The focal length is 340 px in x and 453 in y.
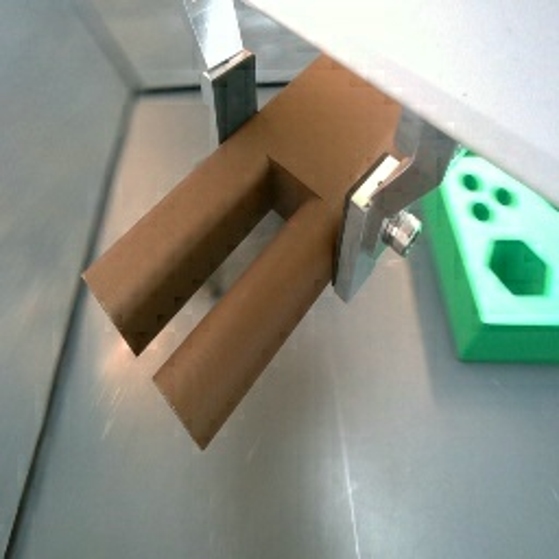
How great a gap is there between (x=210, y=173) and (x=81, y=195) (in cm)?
31.0

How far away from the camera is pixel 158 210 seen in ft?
0.438

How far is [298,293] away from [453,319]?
25.3 centimetres

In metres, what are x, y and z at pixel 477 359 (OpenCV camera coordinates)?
(0.182, 0.053, 0.301)

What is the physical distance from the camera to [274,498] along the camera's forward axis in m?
0.258

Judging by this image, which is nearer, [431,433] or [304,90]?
[304,90]

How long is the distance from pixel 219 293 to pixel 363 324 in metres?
0.142

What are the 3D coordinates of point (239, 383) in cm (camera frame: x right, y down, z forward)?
(-1.1, 2.6, 11.2)

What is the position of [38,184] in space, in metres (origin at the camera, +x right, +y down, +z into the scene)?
(-0.243, -0.074, 0.349)

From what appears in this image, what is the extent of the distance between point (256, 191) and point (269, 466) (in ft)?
0.614

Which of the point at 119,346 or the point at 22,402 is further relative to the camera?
the point at 119,346

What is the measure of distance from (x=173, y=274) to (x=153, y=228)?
16 millimetres

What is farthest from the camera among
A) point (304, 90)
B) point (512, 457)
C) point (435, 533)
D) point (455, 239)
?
point (455, 239)

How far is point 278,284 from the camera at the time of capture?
12.0 cm

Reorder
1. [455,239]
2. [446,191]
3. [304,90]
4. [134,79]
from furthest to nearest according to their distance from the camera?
[134,79] > [446,191] > [455,239] > [304,90]

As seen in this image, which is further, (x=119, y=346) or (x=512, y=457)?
(x=119, y=346)

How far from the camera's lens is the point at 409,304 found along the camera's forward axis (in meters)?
0.335

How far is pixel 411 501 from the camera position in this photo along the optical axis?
0.839ft

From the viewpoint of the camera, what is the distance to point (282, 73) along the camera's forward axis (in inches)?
20.05

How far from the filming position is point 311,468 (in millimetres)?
268

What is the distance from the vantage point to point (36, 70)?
0.395 metres

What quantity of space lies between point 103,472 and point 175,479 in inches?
2.32

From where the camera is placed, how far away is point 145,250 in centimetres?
12.6
